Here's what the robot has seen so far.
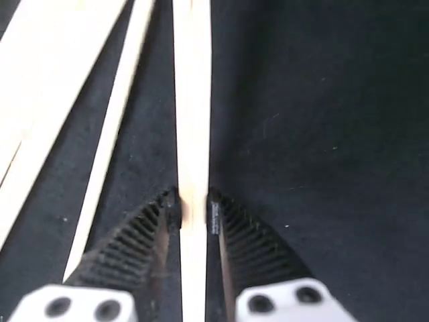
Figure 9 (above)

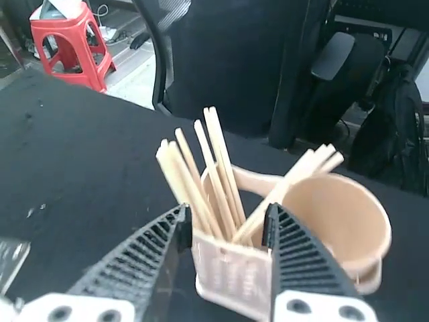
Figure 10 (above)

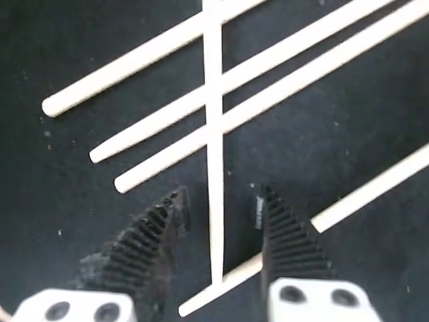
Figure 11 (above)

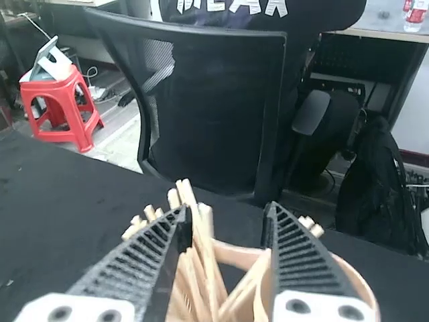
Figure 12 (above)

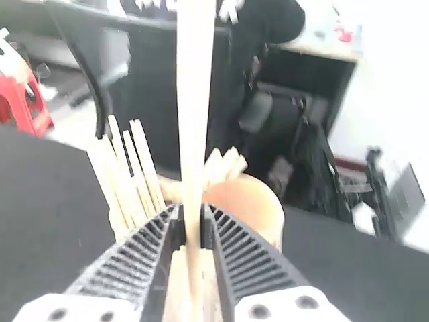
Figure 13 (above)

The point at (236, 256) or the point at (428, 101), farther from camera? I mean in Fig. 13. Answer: point at (428, 101)
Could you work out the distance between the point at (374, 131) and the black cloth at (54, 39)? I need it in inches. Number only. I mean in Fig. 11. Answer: 5.0
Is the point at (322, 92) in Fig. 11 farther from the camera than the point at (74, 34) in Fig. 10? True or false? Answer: false
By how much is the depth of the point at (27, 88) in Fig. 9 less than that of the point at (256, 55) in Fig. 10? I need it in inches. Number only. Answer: 20.3
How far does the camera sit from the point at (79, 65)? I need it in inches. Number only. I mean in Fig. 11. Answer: 4.4
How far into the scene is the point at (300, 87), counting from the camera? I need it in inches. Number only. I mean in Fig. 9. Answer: 5.2
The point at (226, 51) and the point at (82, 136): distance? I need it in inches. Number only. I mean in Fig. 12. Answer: 48.7
